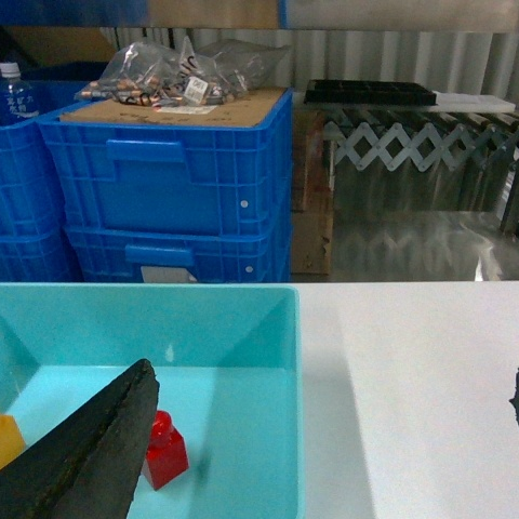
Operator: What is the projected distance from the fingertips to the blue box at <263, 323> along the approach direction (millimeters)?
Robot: around 275 millimeters
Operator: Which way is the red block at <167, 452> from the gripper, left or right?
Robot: left
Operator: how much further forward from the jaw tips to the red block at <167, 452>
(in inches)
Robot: around 5.6 inches
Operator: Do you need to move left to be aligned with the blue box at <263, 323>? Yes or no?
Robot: yes
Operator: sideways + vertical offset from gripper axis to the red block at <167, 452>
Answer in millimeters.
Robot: left 108 millimeters; down 219 millimeters
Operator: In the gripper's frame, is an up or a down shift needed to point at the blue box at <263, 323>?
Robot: down
